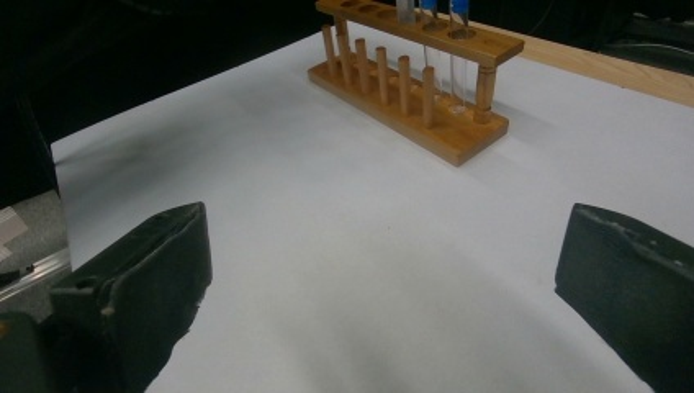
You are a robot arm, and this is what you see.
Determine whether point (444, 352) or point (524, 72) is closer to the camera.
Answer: Point (444, 352)
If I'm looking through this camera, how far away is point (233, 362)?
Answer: Approx. 21.1 centimeters
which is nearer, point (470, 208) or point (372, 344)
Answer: Point (372, 344)
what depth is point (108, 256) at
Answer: Approx. 6.4 centimeters
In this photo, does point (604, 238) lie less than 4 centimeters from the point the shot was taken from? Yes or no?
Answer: No
